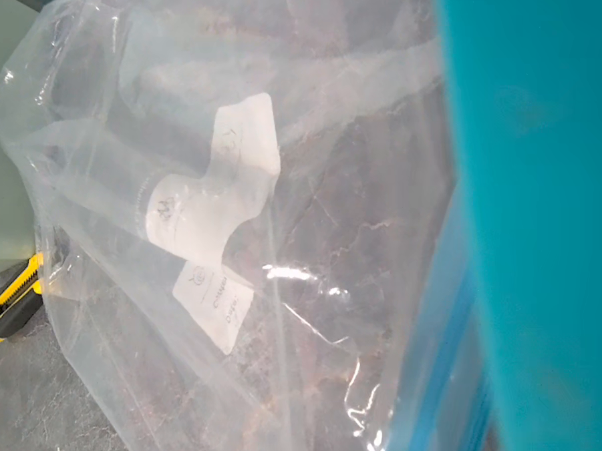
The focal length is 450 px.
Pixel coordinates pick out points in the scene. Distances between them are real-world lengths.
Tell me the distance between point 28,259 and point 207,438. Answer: From point 28,259 to point 207,438 it is 23.3cm.
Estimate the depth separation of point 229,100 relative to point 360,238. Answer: Point 229,100 sits deeper in the scene than point 360,238, by 5.5cm.
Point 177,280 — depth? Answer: In this image, the depth of point 177,280 is roughly 23.0cm.
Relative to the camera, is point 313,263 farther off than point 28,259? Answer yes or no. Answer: No
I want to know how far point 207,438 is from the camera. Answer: The distance between the lens and point 207,438 is 20.7cm.
